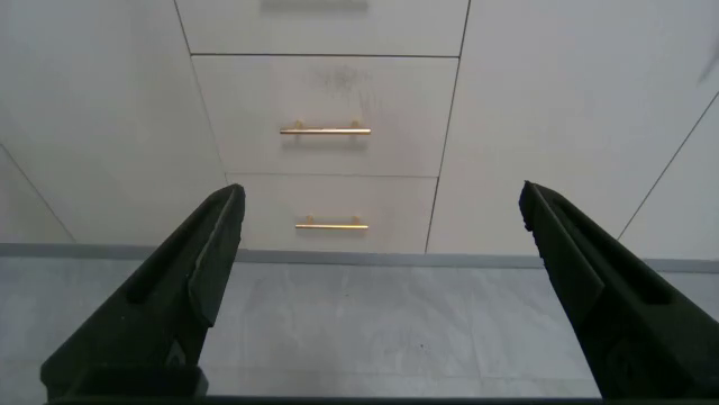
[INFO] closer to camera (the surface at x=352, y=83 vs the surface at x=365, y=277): The surface at x=352, y=83
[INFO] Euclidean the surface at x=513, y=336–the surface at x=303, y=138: 61.5 centimetres
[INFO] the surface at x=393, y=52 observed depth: 53.1 centimetres
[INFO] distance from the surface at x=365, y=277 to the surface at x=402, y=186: 30.6 centimetres
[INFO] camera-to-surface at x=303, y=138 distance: 63.3 centimetres
